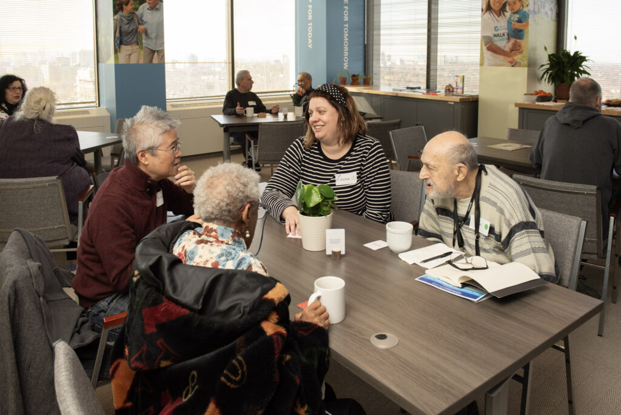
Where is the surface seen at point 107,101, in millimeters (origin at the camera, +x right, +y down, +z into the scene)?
(-2838, -1476, 7688)

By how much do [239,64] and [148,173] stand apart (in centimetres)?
710

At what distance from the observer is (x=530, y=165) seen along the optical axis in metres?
4.00

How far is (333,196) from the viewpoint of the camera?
214 centimetres

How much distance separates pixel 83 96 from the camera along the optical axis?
25.3 ft

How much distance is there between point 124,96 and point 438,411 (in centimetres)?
715

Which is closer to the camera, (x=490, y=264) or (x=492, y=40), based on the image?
(x=490, y=264)

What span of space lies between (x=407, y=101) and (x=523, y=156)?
4.37m

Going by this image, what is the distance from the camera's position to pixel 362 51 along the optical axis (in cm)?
1002

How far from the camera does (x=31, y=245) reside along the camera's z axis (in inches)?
76.0

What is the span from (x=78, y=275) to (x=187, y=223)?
68 cm

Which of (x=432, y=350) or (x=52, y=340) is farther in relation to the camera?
(x=52, y=340)

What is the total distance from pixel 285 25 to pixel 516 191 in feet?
26.2

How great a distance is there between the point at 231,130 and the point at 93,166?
1599 mm

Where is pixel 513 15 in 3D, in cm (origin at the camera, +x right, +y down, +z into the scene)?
(261, -247, 708)

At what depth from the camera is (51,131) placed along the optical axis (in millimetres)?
3822

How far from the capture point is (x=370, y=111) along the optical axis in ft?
29.9

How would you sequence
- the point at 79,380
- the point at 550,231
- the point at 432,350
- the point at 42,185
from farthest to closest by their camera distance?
the point at 42,185, the point at 550,231, the point at 432,350, the point at 79,380

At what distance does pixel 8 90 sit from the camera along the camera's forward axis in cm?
495

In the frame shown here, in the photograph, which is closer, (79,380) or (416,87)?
(79,380)

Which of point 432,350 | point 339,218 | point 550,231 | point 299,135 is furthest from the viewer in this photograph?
point 299,135

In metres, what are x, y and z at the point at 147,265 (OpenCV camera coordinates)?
(-0.37, 0.13, 1.25)

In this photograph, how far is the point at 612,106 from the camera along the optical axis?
610 cm
